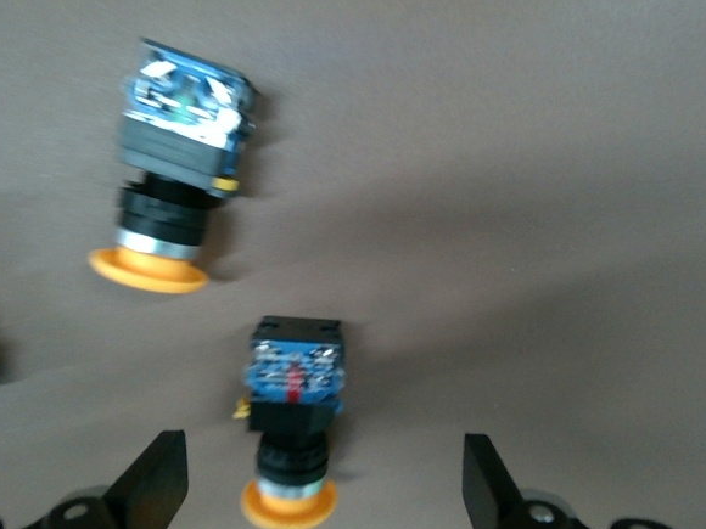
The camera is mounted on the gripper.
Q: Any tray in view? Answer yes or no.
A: no
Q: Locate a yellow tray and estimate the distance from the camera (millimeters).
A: I can't spot any yellow tray.
Q: I want to know how far the yellow-capped button near (x=291, y=423) is from the camera. Reply in plain English.
A: Looks like 175 millimetres.
